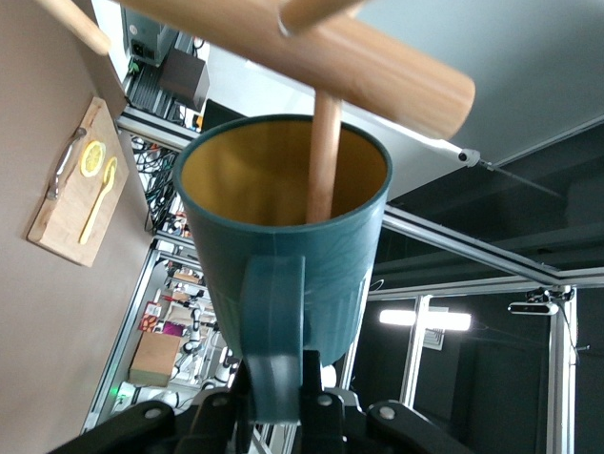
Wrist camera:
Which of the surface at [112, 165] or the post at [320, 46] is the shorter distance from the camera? The post at [320, 46].
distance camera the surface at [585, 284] Somewhere near 98.2 cm.
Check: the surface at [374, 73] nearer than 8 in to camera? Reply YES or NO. YES
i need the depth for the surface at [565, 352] 96.6 cm.
